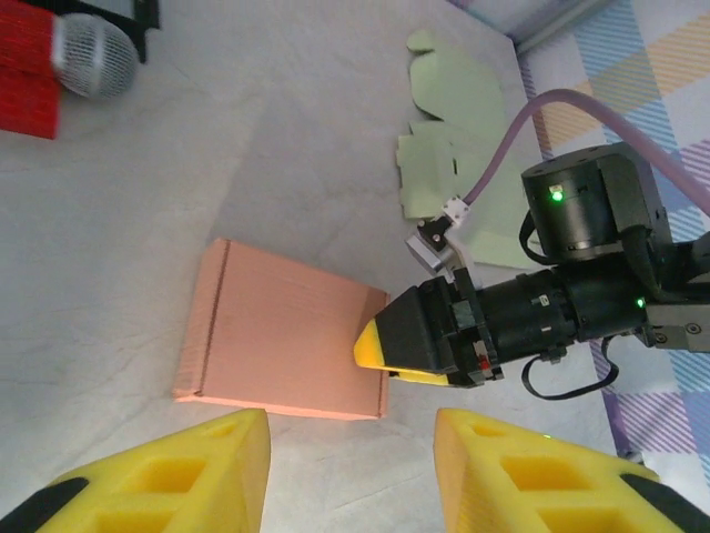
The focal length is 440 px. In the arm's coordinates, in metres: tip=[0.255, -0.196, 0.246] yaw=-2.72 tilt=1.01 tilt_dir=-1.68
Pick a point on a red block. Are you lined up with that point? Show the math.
Red block: at (28, 94)
Spot straight below the gripper: (112, 434)
Offset right in the image ≈ -0.084 m
Offset up in the image ≈ 0.189 m
Image right, in the arm's axes = (cos(yaw), sin(yaw)) = (cos(-2.72), sin(-2.72)) = (-0.912, -0.409)
Image up, in the arm's axes = (-sin(yaw), cos(yaw)) = (0.409, -0.912)
Move = offset right × image right + offset up × image up = -0.084 × (-0.912, -0.409) + 0.189 × (0.409, -0.912) = (0.154, -0.138) m
Goal = tip + move = (0.255, -0.196) + (0.154, -0.138) = (0.409, -0.334) m
Distance to move = √(0.154² + (-0.138)²) = 0.207 m
Lined up (within 0.02 m)? 0.207 ≥ 0.02, so no
